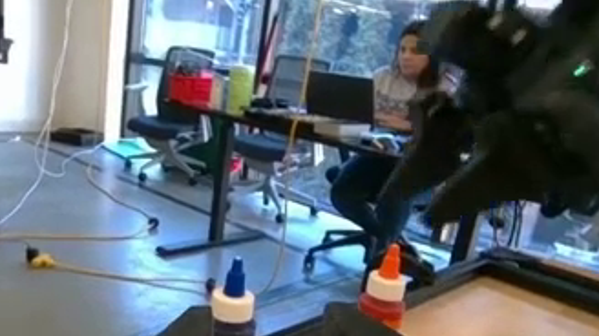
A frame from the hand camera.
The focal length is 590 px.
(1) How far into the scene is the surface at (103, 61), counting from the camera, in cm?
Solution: 500.3 cm
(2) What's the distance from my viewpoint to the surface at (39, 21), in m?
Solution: 4.826 m
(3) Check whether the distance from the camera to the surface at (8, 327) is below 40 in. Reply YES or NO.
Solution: NO
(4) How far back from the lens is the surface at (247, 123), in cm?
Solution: 258.0 cm
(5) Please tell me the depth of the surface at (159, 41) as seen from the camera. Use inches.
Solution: 196.2 in
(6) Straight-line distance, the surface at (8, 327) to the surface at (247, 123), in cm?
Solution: 129.2 cm
